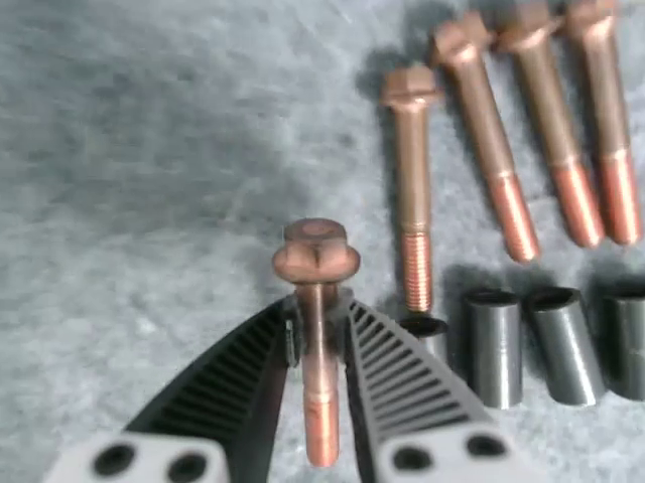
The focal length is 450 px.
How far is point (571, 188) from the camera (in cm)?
14.2
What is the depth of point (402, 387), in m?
0.091
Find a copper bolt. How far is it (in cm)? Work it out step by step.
Location: (460, 39)
Endpoints: (456, 20), (507, 248)
Size in pixels = sqrt((507 - 456)^2 + (248 - 20)^2) = 234 px
True size ≈ 7.2 cm
Distance from the camera = focal length * true size / size in pixels = 450 * 7.2 / 234 = 13.8 cm
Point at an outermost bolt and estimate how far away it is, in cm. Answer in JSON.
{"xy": [590, 19], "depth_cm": 12.6}
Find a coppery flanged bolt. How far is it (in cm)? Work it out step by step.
Location: (410, 90)
Endpoints: (403, 275), (411, 67)
Size in pixels = sqrt((411 - 403)^2 + (275 - 67)^2) = 208 px
True size ≈ 6.4 cm
Distance from the camera = focal length * true size / size in pixels = 450 * 6.4 / 208 = 13.8 cm
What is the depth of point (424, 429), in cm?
8.1
